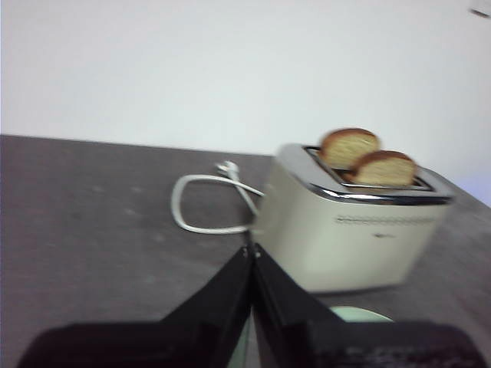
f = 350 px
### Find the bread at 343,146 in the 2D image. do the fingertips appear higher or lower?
lower

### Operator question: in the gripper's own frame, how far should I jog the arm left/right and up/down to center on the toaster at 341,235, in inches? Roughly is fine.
4 to the right; 6 down

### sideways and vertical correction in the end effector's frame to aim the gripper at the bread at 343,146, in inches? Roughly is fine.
5 to the right; 2 down

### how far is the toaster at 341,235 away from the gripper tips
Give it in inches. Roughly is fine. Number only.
13

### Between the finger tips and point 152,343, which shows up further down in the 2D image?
point 152,343

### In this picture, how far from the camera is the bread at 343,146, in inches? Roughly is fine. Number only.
19

